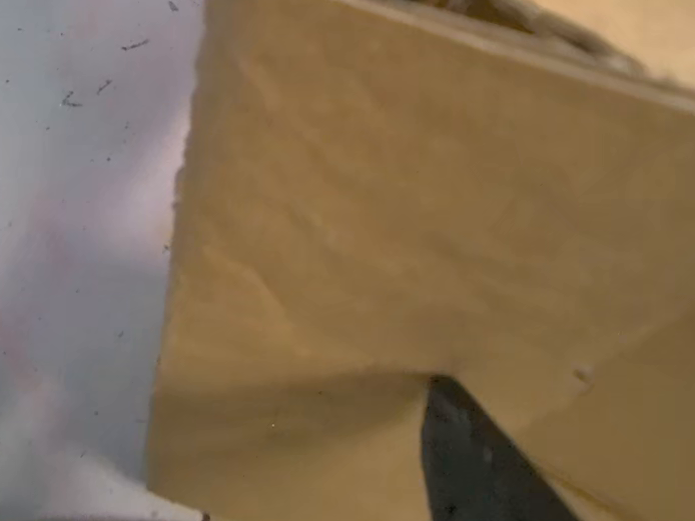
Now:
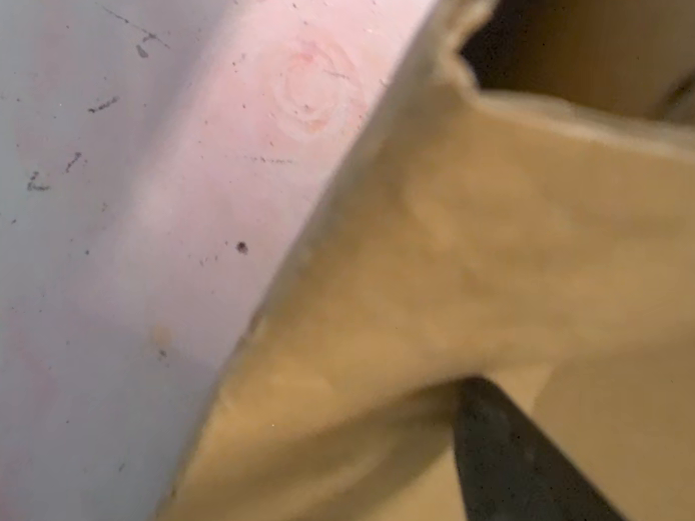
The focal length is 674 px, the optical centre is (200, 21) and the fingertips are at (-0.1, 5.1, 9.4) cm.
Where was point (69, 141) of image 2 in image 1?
[102, 70]
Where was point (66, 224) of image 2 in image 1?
[92, 135]
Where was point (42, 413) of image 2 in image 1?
[56, 280]
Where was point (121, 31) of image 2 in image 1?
out of view
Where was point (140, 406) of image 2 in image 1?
[142, 287]
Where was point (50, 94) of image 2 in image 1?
[90, 32]
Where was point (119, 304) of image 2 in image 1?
[132, 205]
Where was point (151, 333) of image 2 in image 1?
[156, 230]
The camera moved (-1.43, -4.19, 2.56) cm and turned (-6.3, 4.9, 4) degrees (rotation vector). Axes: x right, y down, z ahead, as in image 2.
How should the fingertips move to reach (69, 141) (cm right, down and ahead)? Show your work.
Match in image 1: (102, 70)
Lens distortion: small
Without the rotation = (102, 70) rotated by (6.3, -4.9, -4) degrees = (44, 5)
Disparity in y = 5 − 141 = -136 px
Pixels from centre = 5 − 21 = -16 px
Depth = (focal length × move down − pixels from centre × move ahead) / disparity = (674 × (-4.19) − (-16) × 2.56) / (-136) = (-2824.06 − (-40.96)) / (-136) = -2783.1 / (-136) = 20.5 cm
Right of the camera ≈ -4.0 cm
Down from the camera ≈ 3.4 cm
Offset = (right, down, depth) − fingertips = (-4.0, 3.4, 20.5) − (-0.1, 5.1, 9.4) = (-3.9, -1.7, 11.1) cm
Would closing now pinch that exact spot? no
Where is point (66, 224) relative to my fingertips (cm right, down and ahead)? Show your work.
Match in image 1: (92, 135)
Lens distortion: small
Without the rotation = (92, 135) rotated by (6.3, -4.9, -4) degrees = (39, 70)
Disparity in y = 70 − 224 = -154 px
Pixels from centre = 70 − 21 = 49 px
Depth = (focal length × move down − pixels from centre × move ahead) / disparity = (674 × (-4.19) − 49 × 2.56) / (-154) = (-2824.06 − 125.44) / (-154) = -2949.5 / (-154) = 19.2 cm
Right of the camera ≈ -3.8 cm
Down from the camera ≈ 5.3 cm
Offset = (right, down, depth) − fingertips = (-3.8, 5.3, 19.2) − (-0.1, 5.1, 9.4) = (-3.7, 0.2, 9.8) cm
Would closing now pinch that exact spot? no
